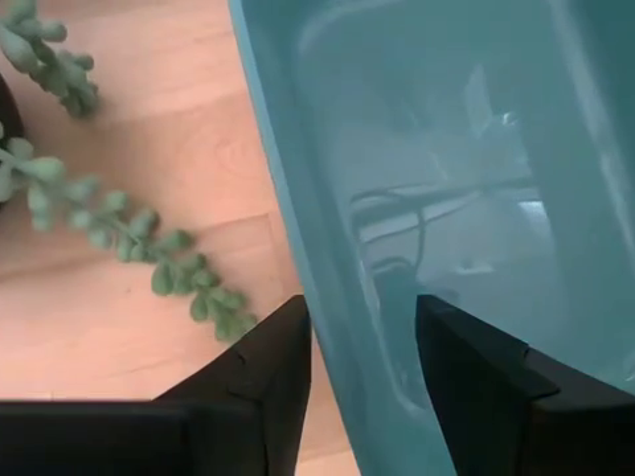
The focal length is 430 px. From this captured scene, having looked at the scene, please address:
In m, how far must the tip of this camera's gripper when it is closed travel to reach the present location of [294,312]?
0.023

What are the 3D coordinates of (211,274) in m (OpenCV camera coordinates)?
(-0.040, 0.014, 0.161)

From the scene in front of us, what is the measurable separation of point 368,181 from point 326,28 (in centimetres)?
6.4

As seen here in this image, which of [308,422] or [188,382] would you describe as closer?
[188,382]

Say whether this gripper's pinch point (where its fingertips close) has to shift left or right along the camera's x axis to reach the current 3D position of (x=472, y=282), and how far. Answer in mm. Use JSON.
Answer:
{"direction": "right", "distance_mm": 48}

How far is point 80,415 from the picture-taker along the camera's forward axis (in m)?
0.035

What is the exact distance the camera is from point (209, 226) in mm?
165

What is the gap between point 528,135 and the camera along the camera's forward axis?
0.169 metres

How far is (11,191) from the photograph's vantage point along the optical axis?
12.1cm

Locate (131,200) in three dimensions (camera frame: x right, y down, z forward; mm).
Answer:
(-71, -14, 165)

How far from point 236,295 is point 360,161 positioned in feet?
0.229

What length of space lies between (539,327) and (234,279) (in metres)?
0.118

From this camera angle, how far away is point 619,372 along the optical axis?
15.9 cm

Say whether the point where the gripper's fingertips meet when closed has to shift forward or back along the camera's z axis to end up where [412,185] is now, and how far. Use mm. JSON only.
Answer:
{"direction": "forward", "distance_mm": 57}

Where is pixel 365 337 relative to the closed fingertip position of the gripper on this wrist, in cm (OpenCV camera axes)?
(0.6, 1.6, 4.6)

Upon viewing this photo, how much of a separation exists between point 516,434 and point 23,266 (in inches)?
6.82

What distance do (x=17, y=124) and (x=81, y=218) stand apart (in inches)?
1.61

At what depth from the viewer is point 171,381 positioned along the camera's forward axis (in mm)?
160

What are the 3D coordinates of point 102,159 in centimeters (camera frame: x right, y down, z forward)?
(-8.3, -3.0, 16.6)

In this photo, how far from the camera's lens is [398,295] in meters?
0.162

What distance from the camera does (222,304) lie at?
0.527 feet

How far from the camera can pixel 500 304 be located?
16.2 cm

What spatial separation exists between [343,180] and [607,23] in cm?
11.8

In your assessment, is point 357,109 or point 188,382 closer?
point 188,382
